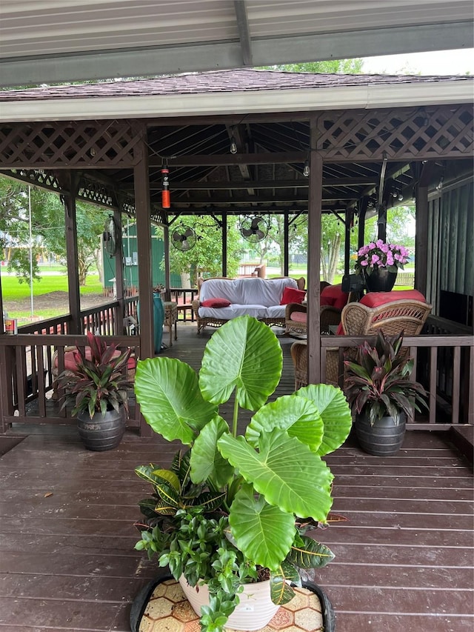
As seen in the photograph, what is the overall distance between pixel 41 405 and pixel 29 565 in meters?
1.80

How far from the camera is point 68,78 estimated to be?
185 centimetres

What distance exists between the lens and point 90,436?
10.7 feet

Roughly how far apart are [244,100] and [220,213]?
22.3ft

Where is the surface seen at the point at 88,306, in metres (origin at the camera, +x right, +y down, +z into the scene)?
(-4.51, -0.29, 13.96)

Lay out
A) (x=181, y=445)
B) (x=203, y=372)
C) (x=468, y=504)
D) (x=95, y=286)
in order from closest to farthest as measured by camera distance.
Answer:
(x=203, y=372), (x=468, y=504), (x=181, y=445), (x=95, y=286)

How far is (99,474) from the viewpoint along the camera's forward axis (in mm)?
2951

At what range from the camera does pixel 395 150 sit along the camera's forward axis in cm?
326

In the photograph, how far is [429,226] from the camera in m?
4.79

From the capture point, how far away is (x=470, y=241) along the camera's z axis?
3.87 metres

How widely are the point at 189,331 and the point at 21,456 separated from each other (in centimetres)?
574

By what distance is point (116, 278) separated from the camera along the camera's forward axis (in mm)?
6637

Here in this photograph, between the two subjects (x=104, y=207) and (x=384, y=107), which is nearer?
(x=384, y=107)

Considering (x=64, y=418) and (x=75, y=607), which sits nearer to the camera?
(x=75, y=607)

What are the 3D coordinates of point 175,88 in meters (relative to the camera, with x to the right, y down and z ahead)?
(-0.43, -1.59, 3.21)

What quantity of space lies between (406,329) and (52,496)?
2773mm

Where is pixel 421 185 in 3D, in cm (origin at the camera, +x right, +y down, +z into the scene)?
(188, -133, 468)

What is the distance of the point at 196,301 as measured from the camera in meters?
8.95

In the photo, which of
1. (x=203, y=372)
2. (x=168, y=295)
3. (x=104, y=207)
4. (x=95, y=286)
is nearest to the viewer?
(x=203, y=372)

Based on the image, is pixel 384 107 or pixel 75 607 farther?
pixel 384 107

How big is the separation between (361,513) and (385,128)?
250 centimetres

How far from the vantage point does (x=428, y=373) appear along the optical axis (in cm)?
447

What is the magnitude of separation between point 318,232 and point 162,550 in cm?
247
